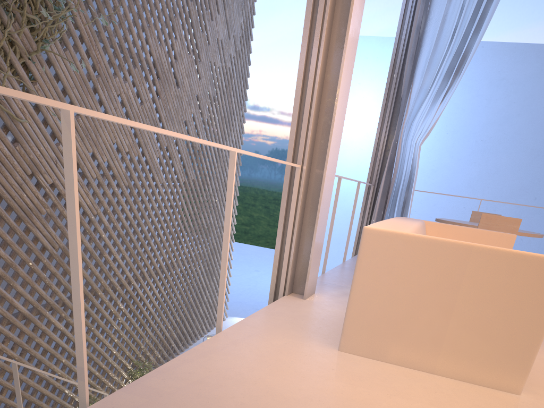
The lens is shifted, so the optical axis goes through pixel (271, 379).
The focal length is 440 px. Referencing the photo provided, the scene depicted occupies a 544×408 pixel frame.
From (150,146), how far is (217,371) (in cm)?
294

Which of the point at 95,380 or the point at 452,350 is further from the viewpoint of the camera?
the point at 95,380

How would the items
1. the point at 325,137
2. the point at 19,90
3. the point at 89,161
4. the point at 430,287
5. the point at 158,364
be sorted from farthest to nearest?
the point at 158,364 > the point at 89,161 > the point at 19,90 > the point at 325,137 > the point at 430,287

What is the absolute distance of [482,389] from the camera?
45.3 inches

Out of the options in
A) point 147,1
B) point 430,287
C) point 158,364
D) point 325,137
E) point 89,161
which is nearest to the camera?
point 430,287

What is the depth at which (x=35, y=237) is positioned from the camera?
2468 millimetres

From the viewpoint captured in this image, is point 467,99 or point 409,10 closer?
point 409,10

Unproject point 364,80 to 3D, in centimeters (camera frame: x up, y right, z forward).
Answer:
(568, 176, 829)

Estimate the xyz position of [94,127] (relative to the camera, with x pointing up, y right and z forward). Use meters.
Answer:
(1.52, -1.07, 2.64)

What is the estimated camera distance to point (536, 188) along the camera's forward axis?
26.1 ft

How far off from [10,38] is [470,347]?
2.41m

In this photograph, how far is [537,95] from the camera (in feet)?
24.6

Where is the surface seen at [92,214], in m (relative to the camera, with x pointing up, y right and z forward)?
(1.06, -1.15, 2.81)

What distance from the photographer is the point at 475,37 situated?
108 inches

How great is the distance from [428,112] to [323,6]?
189 cm

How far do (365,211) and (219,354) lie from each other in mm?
2651

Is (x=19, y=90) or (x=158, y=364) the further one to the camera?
(x=158, y=364)

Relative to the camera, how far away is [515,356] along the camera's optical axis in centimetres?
111

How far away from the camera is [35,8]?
2070mm

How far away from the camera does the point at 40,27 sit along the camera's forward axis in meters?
2.07

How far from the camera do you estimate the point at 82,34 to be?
7.88 ft

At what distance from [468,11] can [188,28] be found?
2087mm

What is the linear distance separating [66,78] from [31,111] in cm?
35
